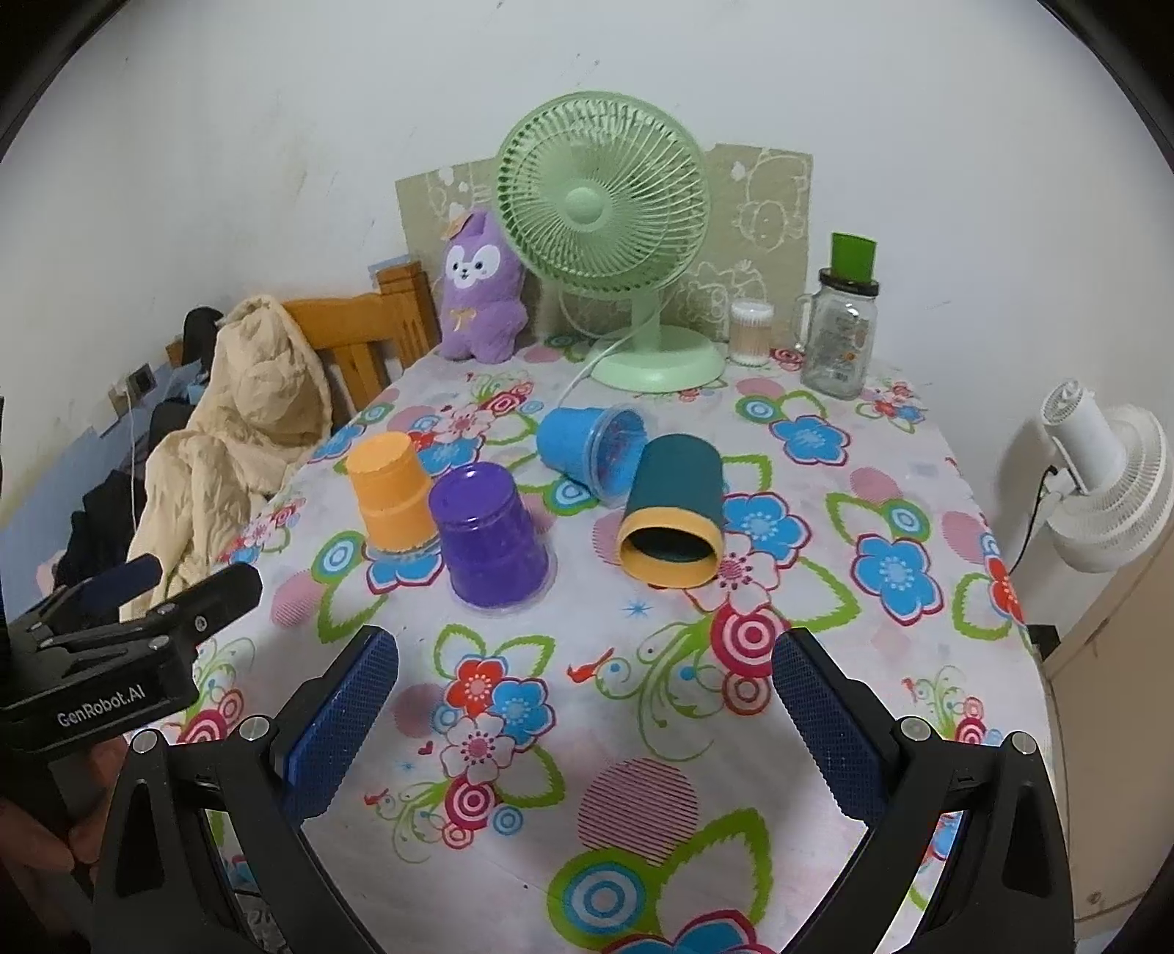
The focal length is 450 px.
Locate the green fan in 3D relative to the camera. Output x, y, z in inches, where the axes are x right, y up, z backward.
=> (0.6, 10.5, -12.6)
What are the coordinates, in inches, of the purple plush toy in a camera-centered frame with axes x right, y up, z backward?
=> (-5.2, 9.6, -21.7)
